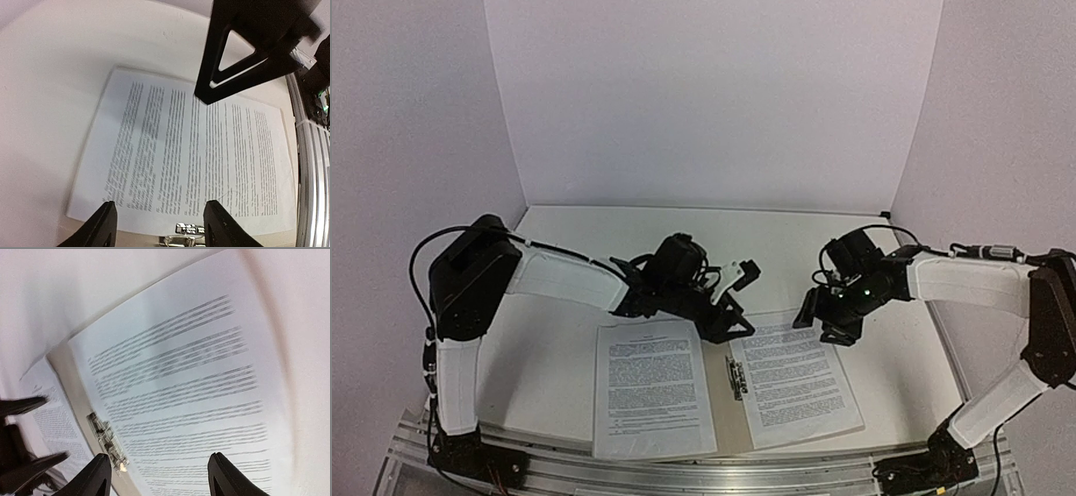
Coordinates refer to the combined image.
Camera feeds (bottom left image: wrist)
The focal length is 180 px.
| the file at (x=191, y=377) L/R | right |
| gripper advance to level with the file at (x=191, y=377) | 2.8 inches |
| the file at (x=191, y=377) vertical misalignment, end effector frame | up 0.7 inches |
